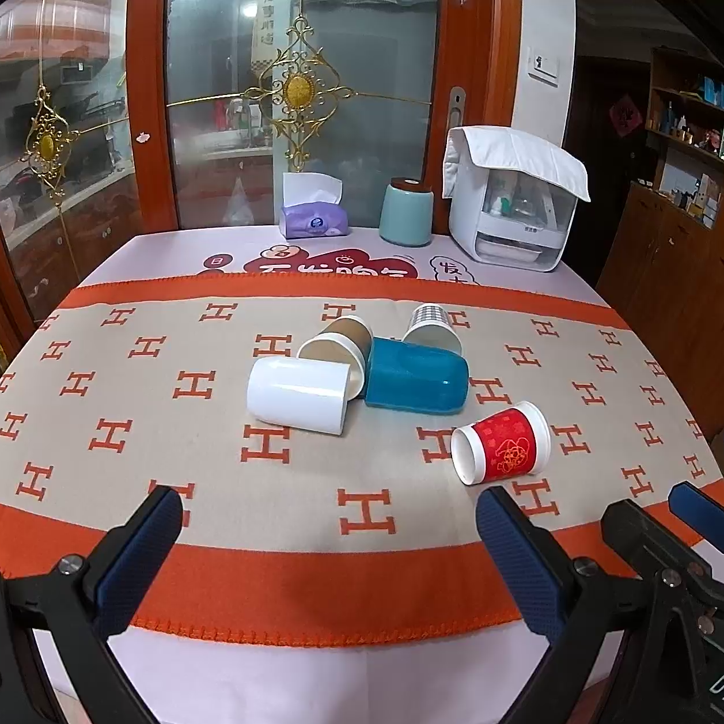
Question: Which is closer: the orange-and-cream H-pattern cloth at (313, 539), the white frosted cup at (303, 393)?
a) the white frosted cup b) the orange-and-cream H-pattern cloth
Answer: b

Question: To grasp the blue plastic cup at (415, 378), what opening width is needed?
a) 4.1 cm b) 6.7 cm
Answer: b

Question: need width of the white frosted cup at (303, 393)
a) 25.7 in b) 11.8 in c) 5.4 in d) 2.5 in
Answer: d

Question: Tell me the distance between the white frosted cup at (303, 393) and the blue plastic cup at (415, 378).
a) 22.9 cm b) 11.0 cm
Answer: b

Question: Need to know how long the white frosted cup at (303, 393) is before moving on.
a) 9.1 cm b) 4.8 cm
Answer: a

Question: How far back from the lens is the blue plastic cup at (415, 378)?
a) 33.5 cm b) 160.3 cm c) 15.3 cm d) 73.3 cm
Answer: a

